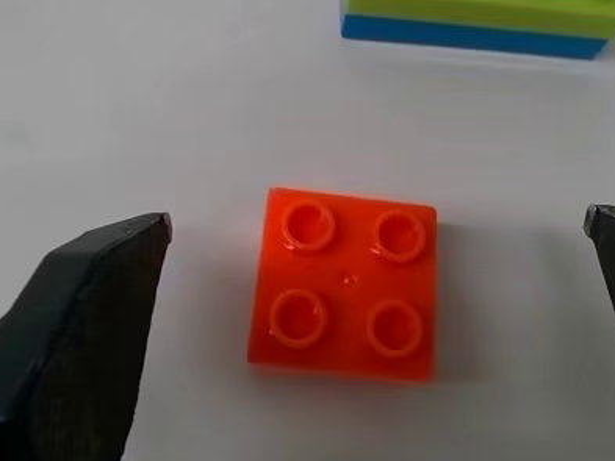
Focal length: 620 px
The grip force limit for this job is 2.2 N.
Operator: How far is point (592, 8) from where the picture was taken? Give it in cm. Just the number.
Robot: 11.9
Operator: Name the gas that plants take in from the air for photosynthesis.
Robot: Plants take in carbon dioxide for photosynthesis.
Operator: Compute the norm of the vector from the small orange brick at pixel (345, 286) to point (399, 274). Give it in cm. Just the number.
Robot: 0.9
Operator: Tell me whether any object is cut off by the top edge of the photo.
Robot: Yes, an object is cut off by the top edge.
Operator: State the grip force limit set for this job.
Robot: The grip force limit is 2.2 N.
Operator: Of point (205, 49) and the small orange brick at pixel (345, 286), is the latter farther from the camera?
Robot: Nope.
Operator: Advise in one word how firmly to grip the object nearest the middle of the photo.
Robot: Gently
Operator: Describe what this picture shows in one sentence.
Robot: A red-orange toy brick with four round studs sits on a pale surface between two dark gripper fingers, with part of a green and blue block at the top.
Operator: What is the depth value of point (399, 274)? Give it in cm. Just the number.
Robot: 10.0
